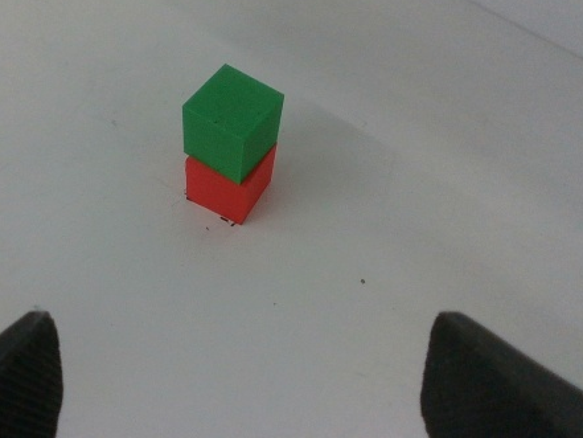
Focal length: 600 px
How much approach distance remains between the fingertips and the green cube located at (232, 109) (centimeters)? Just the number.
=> 28.8
